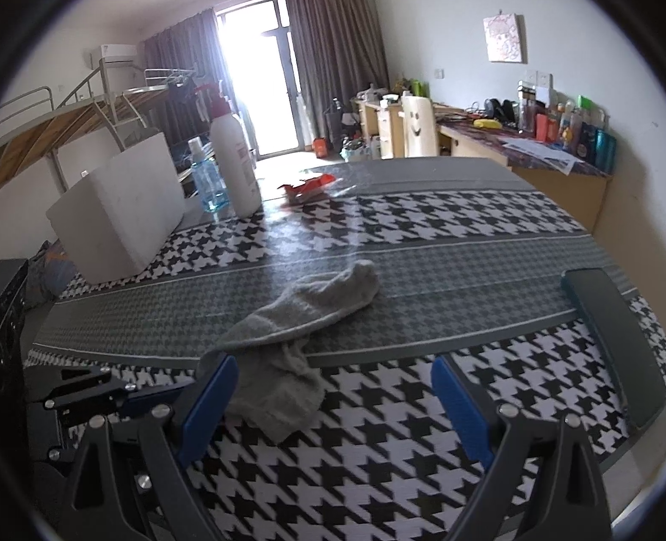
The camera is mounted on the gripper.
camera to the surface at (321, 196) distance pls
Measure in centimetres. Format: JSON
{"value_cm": 33}
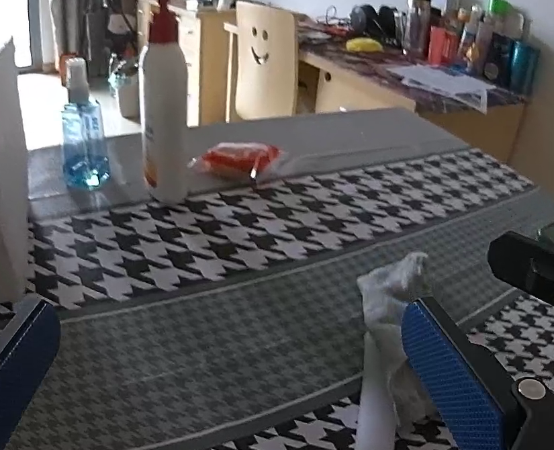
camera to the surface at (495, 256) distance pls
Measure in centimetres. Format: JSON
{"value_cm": 13}
